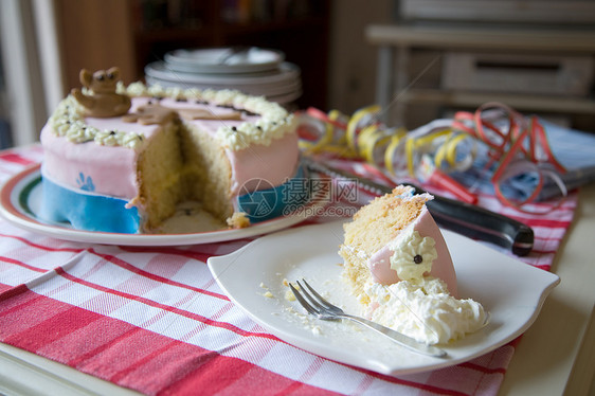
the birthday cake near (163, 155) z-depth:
31.6 in
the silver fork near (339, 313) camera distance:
22.2 in
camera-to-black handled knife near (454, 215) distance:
27.6 in
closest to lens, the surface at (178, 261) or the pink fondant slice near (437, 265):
the pink fondant slice near (437, 265)
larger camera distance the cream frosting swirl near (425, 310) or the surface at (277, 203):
the surface at (277, 203)
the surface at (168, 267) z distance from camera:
25.7 in
